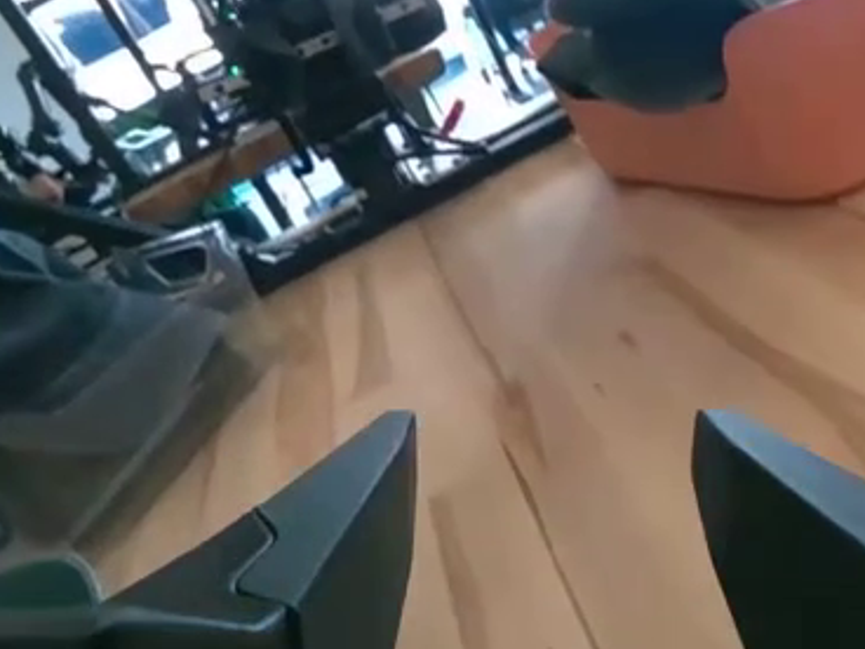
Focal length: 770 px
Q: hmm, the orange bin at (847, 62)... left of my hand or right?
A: right
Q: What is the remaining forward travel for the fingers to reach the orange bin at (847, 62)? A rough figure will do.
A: 31 centimeters
